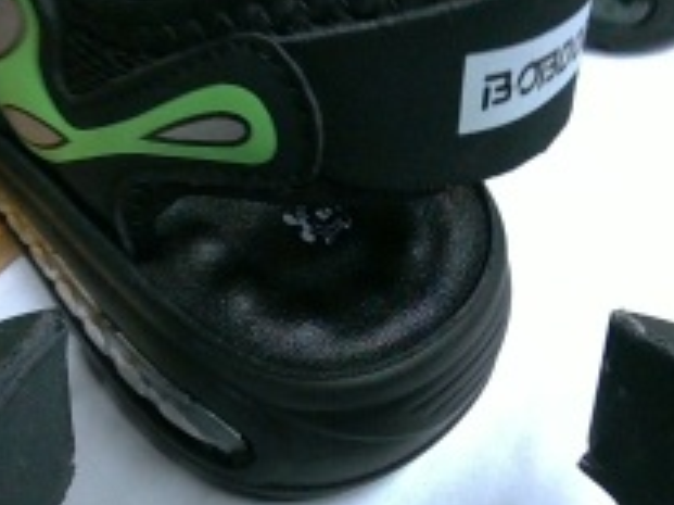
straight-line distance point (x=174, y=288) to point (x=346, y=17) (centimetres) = 4.9
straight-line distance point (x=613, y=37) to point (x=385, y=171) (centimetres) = 13.9
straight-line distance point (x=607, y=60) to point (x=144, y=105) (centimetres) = 15.0
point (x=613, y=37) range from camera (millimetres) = 201
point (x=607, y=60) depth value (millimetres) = 201
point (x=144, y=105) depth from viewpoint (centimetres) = 9.2
